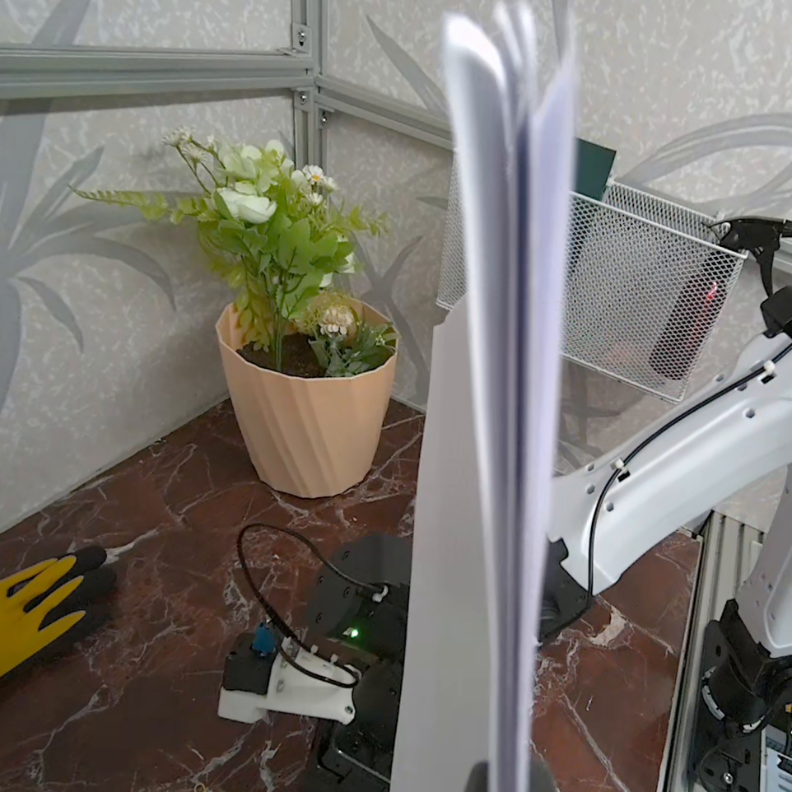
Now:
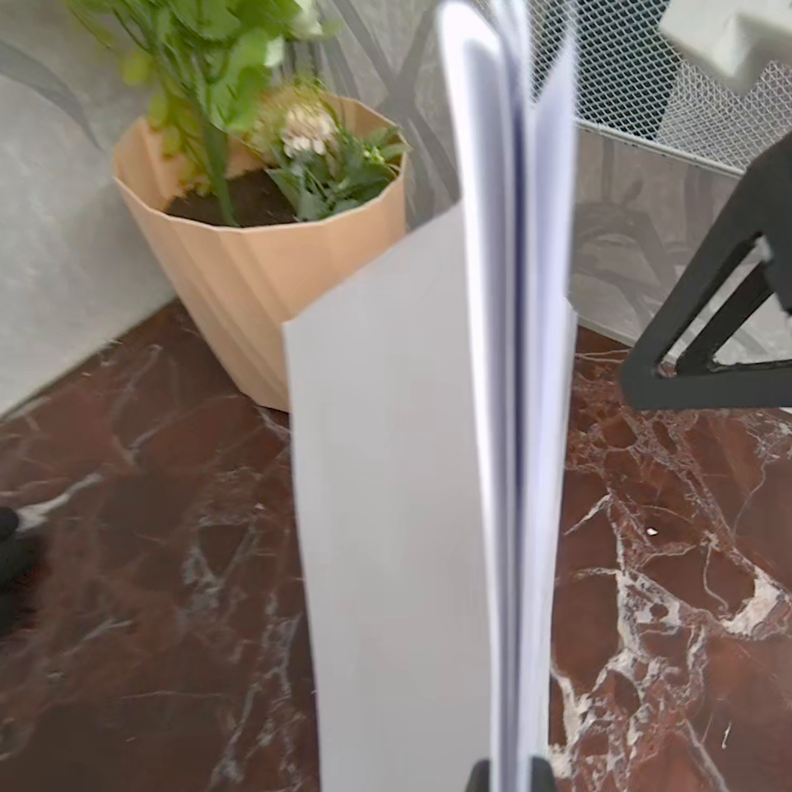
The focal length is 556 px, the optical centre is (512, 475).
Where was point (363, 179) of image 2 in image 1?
[371, 352]
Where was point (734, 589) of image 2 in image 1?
[598, 618]
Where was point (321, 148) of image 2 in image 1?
[344, 331]
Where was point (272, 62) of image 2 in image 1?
[323, 284]
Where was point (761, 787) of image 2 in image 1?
[610, 732]
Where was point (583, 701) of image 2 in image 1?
hidden
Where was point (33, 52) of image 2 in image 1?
[154, 256]
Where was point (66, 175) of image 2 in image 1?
[152, 327]
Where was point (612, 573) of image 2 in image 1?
hidden
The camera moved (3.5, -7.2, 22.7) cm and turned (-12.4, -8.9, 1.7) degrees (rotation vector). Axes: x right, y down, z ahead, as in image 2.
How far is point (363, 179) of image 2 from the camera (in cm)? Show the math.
Same point in image 1: (371, 352)
Lens distortion: small, but non-square pixels can throw off triangulation
Depth: about 39.9 cm
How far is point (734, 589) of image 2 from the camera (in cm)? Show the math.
Same point in image 1: (598, 618)
Lens distortion: small, but non-square pixels can throw off triangulation
Depth: about 43.9 cm
